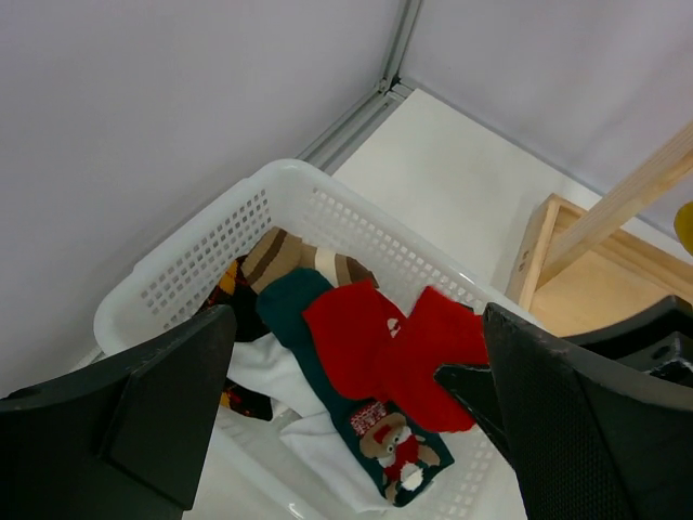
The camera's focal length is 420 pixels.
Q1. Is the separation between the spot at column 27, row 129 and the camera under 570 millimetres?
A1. yes

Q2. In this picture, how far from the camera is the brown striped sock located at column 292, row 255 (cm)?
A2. 45.6 centimetres or so.

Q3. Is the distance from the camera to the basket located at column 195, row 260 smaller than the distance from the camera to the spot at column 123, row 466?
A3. no

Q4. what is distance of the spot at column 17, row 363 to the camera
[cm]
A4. The depth is 37.6 centimetres.

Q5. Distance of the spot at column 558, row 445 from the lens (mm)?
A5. Roughly 93 millimetres from the viewpoint.

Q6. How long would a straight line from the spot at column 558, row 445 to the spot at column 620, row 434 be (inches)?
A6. ~1.0 inches

